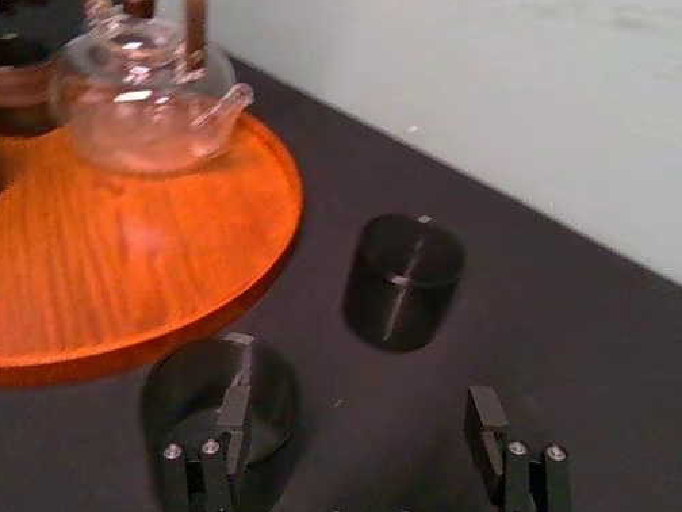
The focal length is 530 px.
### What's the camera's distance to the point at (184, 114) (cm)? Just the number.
38.6

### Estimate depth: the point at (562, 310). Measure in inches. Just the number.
15.0

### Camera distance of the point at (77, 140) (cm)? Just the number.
39.7

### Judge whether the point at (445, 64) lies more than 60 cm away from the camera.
no

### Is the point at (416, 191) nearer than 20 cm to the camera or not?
no

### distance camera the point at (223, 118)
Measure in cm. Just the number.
39.1

